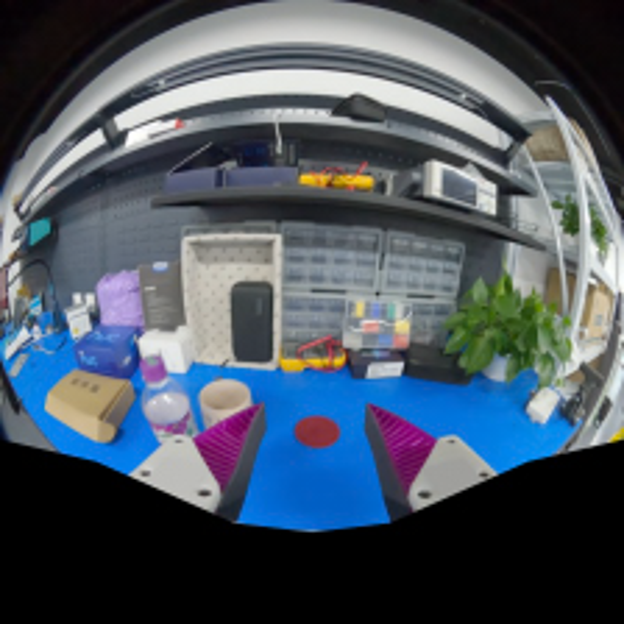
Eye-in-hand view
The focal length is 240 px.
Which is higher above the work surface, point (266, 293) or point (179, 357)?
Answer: point (266, 293)
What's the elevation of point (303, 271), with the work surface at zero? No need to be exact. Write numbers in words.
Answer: two hundred forty-six millimetres
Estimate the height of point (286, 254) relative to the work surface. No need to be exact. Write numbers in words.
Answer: two hundred ninety-two millimetres
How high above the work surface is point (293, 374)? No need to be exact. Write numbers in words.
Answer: zero millimetres
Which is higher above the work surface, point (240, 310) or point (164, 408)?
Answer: point (164, 408)
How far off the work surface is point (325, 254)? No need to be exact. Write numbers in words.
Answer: two hundred ninety-six millimetres
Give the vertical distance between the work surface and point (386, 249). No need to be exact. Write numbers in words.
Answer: three hundred twenty-two millimetres
